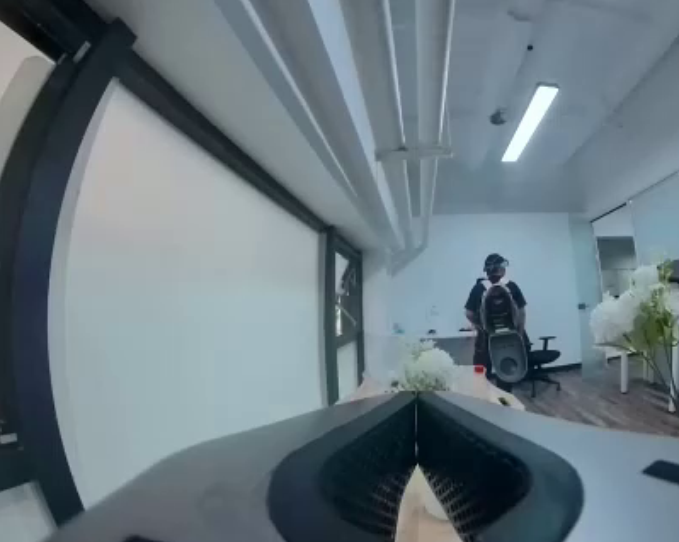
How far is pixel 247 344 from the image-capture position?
1.133 metres

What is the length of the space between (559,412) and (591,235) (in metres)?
2.608

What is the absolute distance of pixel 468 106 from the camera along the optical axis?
2121mm

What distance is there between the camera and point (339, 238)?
2087mm

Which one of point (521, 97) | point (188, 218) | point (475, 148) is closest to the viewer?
point (188, 218)

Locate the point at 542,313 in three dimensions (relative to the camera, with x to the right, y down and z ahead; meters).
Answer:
(2.601, 0.587, 2.656)

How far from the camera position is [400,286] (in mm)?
3415

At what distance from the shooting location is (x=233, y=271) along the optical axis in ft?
3.530

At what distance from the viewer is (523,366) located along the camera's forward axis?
1.677 m

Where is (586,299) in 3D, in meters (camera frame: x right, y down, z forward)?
(3.234, 0.417, 2.414)

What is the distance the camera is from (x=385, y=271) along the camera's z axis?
2.674m

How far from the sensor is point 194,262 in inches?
34.61

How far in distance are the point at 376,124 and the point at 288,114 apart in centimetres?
47.4

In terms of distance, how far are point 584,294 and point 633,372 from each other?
4.158ft

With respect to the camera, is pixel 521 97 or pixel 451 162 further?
pixel 451 162

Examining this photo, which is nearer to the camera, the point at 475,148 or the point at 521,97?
the point at 521,97

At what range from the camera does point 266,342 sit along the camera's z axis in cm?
127.0

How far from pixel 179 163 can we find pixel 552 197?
13.783ft

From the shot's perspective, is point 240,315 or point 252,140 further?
point 240,315

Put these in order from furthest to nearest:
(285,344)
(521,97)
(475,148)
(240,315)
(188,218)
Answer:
1. (475,148)
2. (521,97)
3. (285,344)
4. (240,315)
5. (188,218)

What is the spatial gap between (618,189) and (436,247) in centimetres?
255.0

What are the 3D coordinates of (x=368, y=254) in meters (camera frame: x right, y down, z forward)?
(0.301, -0.181, 2.717)

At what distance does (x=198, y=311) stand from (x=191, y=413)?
1.134 ft
